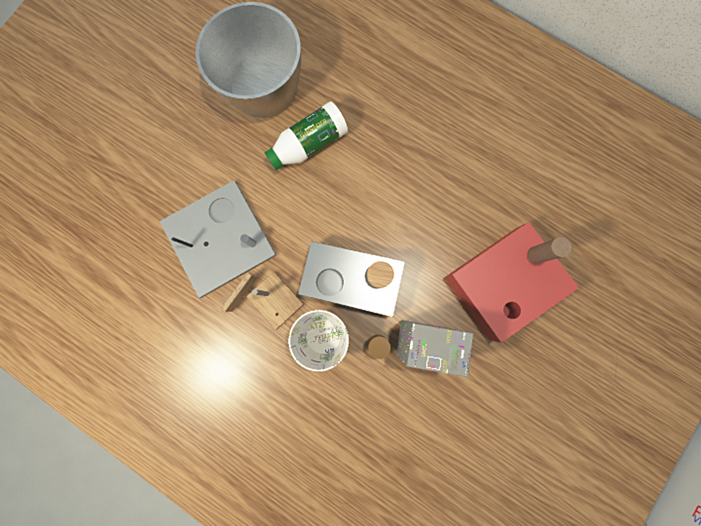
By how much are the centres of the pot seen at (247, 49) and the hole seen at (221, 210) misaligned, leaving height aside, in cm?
~20.8cm
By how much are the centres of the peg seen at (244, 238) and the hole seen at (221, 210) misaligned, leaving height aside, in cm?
~6.9cm
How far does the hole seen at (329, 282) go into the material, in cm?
~1.5cm
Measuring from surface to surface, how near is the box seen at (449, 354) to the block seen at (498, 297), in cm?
~3.8cm
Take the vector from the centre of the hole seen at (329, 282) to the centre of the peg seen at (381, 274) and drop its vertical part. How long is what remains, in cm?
~6.8cm
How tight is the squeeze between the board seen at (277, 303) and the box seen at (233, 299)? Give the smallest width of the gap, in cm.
~0.5cm
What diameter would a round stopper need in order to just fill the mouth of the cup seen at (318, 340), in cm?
~7.1cm
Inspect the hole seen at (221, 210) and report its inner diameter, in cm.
~3.9cm
